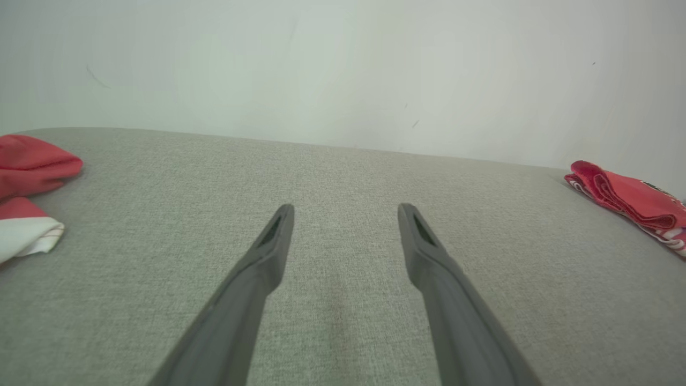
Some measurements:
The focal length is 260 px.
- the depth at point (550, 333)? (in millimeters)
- Maybe 161 mm.
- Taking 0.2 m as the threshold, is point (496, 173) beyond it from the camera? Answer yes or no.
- Yes
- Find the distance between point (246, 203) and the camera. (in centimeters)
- 21.3 cm.
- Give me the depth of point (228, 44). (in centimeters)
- 40.9 cm, roughly.
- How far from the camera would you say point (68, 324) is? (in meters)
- It's 0.120 m away.
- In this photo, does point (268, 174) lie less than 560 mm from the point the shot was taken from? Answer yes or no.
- Yes
